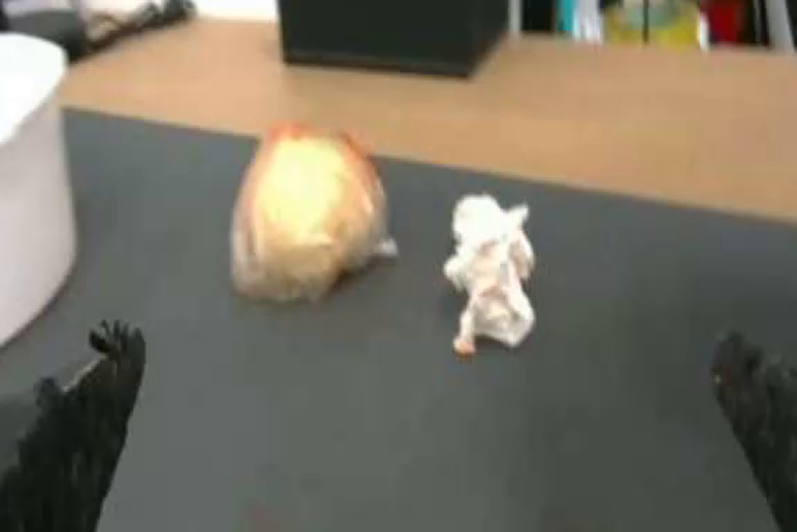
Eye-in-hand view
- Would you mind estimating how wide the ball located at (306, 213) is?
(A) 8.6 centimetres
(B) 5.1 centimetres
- A
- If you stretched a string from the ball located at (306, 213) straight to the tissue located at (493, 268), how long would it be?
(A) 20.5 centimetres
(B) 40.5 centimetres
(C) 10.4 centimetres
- C
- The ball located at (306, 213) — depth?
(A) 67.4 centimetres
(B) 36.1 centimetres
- B
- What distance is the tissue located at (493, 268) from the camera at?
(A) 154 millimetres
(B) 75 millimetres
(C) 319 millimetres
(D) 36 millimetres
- C
